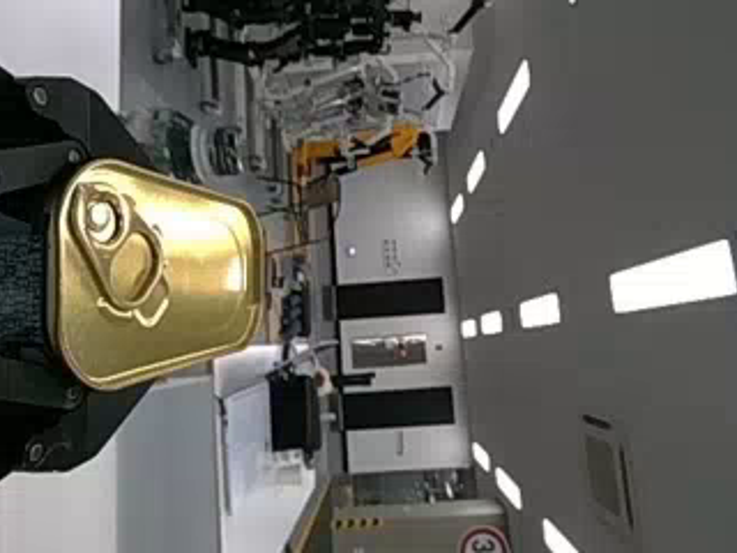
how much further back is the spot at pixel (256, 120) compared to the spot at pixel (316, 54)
About 1.32 m
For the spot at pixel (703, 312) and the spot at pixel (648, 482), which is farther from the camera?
The spot at pixel (648, 482)
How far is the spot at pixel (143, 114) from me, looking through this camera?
About 0.37 m
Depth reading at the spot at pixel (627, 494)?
About 3.50 m
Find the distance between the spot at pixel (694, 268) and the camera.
About 2.61 m
